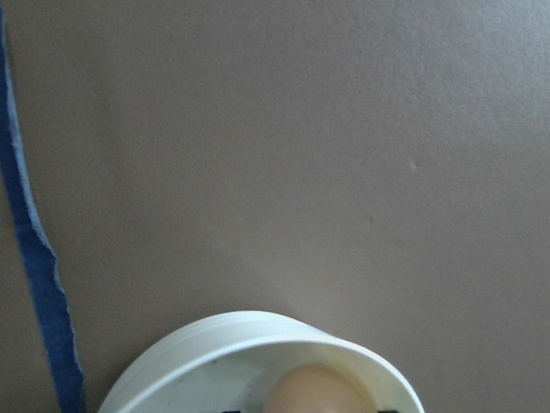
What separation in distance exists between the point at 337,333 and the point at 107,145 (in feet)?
0.377

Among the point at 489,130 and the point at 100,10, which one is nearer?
the point at 100,10

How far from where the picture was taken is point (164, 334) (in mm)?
153

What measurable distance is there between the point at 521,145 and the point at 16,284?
20.6 cm

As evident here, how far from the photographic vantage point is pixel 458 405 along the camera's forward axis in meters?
0.203

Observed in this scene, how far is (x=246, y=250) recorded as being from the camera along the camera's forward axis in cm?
15.7

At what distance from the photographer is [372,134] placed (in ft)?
0.534

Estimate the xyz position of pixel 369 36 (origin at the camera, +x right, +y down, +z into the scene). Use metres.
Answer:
(0.035, -0.063, 0.155)

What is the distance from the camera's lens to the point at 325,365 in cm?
16.2

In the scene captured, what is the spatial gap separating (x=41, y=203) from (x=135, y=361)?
2.51 inches

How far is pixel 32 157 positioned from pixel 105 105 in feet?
0.089

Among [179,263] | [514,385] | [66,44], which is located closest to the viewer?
[66,44]

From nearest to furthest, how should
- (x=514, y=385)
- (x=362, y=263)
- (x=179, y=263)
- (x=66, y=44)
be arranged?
(x=66, y=44) < (x=179, y=263) < (x=362, y=263) < (x=514, y=385)

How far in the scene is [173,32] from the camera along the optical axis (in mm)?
136

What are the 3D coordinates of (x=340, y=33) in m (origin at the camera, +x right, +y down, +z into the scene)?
(0.024, -0.062, 0.152)

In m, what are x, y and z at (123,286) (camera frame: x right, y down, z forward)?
(-0.052, 0.028, 0.146)

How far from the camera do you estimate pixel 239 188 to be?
0.152 metres

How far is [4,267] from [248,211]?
0.264 feet

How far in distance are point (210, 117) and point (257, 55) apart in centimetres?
2.7

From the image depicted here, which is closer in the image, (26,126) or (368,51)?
(26,126)

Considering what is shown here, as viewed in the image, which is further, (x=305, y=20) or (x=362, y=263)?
(x=362, y=263)

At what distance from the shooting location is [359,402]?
152 mm

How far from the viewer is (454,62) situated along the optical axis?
0.168 m
